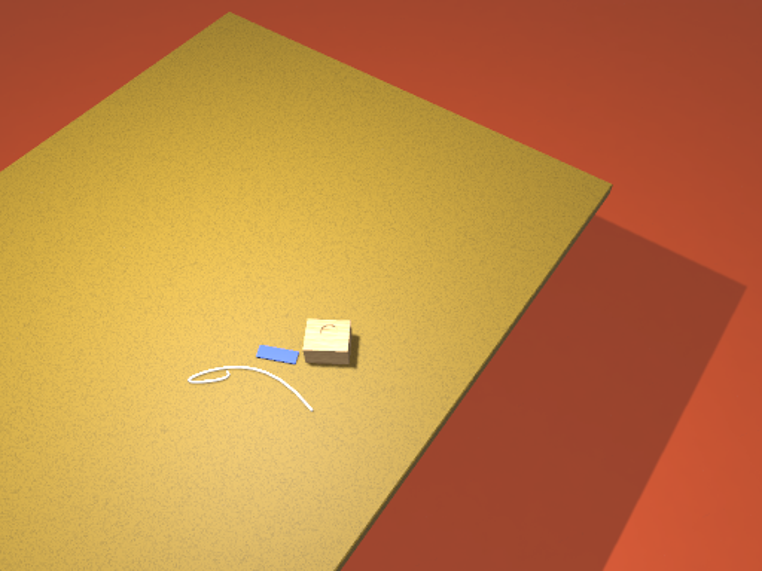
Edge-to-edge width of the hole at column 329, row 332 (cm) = 2.8 cm
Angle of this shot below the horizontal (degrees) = 55°
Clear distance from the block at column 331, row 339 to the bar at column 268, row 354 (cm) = 1.2 cm
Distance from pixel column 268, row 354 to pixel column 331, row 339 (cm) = 10.8 cm
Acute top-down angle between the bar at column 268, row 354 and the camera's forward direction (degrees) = 76°
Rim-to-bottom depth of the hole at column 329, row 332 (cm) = 0.4 cm
